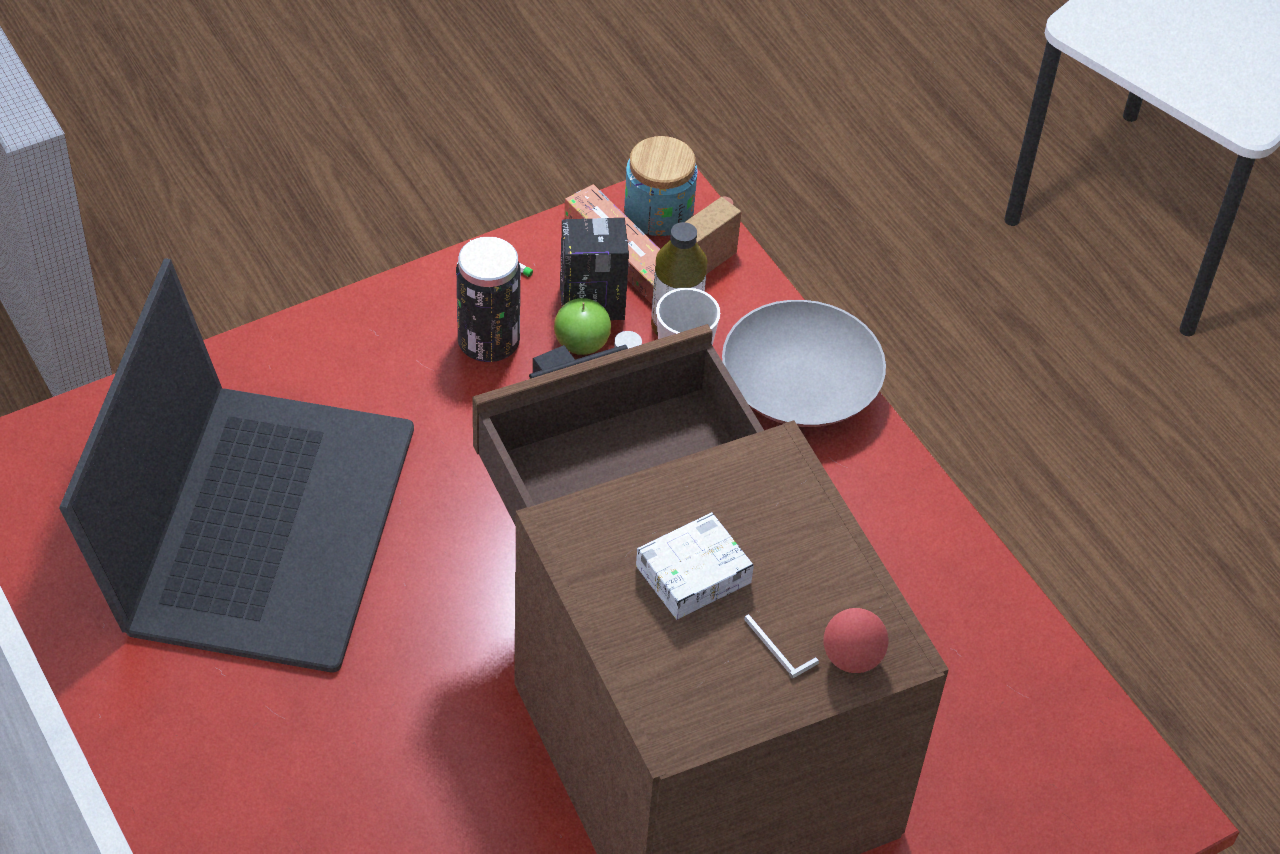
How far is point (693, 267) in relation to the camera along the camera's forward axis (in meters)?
2.701

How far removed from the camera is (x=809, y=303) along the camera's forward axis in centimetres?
278.0

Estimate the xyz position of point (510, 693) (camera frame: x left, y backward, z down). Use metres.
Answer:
(0.136, -2.471, 0.280)

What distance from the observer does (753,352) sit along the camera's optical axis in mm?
2767

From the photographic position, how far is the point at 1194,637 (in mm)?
3697

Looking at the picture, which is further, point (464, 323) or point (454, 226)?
point (454, 226)

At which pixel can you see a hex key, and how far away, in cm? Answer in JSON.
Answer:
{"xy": [778, 653], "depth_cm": 214.7}

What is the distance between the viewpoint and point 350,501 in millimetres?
2604

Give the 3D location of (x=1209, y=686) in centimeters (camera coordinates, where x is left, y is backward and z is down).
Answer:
(-88.2, -364.0, 40.2)

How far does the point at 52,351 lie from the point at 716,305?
4.767 ft

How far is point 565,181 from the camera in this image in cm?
426.6

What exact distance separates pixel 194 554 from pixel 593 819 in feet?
1.809

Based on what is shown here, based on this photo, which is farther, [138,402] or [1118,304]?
[1118,304]

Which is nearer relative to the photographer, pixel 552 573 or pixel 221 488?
pixel 552 573

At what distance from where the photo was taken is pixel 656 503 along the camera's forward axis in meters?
2.257

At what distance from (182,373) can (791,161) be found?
6.414 feet

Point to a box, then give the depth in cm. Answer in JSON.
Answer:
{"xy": [694, 565], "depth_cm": 217.7}

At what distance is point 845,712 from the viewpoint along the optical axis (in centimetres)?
212.0

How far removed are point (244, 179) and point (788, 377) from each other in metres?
1.763
